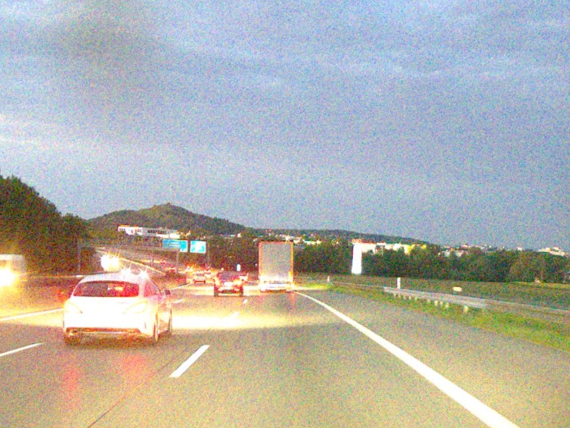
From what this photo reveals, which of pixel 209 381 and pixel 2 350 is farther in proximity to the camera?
pixel 2 350

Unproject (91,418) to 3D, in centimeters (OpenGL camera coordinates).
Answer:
(-199, -201, -1051)

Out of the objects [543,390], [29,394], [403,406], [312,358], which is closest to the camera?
[403,406]

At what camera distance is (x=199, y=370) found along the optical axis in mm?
15803

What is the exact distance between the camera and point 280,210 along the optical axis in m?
78.1

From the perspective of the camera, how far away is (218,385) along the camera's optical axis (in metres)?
13.7

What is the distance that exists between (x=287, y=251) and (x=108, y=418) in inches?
2657

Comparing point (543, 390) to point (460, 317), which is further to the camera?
point (460, 317)

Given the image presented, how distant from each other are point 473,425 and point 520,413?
3.85 ft

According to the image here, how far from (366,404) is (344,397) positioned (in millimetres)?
560

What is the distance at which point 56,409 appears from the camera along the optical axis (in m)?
11.1

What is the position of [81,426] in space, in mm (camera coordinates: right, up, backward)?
(-1982, -1974, -9930)

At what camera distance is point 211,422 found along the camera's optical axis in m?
10.3

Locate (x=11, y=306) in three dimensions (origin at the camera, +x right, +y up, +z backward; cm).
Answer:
(-944, -303, -3536)

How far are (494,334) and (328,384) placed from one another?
41.2ft

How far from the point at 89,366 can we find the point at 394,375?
16.2 feet

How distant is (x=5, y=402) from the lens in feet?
38.5

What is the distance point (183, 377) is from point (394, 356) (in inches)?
207

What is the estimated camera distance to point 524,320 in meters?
28.2

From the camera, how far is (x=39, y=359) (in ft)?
58.2

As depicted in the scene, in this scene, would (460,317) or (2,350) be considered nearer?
(2,350)

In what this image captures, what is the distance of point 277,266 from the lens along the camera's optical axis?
256 ft

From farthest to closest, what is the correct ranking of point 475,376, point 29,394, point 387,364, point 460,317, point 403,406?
point 460,317, point 387,364, point 475,376, point 29,394, point 403,406
